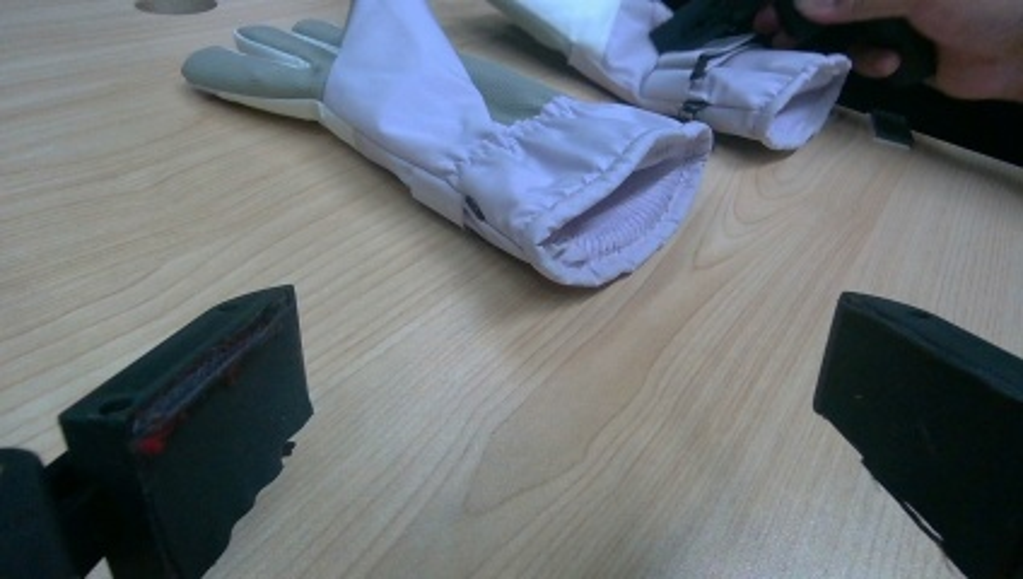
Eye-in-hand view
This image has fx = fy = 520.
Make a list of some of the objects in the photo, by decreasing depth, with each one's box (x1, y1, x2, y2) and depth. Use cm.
- white glove: [490, 0, 849, 150]; 25.4 cm
- white glove: [183, 0, 712, 287]; 17.2 cm

